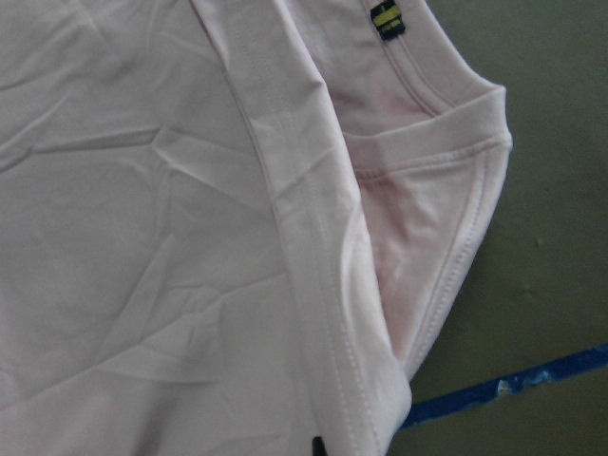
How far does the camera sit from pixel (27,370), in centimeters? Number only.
24
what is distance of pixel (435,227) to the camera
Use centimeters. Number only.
20
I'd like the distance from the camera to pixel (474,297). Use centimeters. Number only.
21
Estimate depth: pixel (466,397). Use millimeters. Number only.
214
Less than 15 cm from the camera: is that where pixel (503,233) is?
No.
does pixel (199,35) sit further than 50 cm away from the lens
No.
